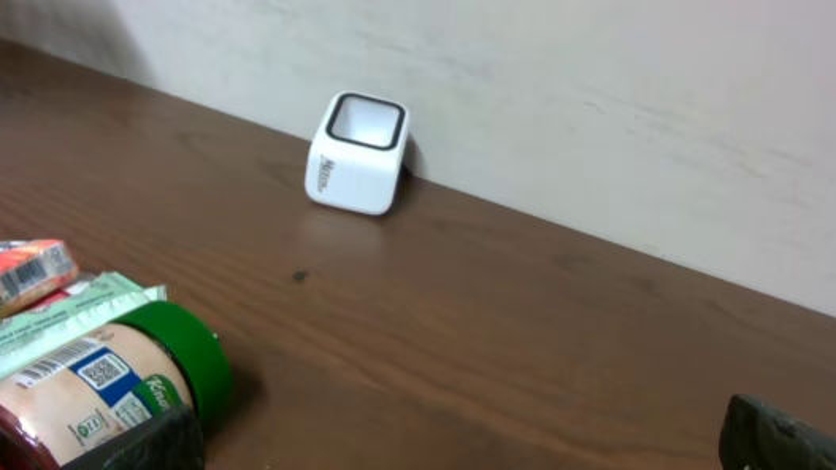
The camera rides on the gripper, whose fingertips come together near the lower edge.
1. What is the lateral distance, with direction, from the gripper tips to the package at (21, 269)?
24.9 centimetres to the left.
2. Please find the distance between the small bottle and the gripper's fingertips.
18.5 centimetres.
3. how much further does the gripper need to advance to be level with the package at (21, 269)
19.0 centimetres.
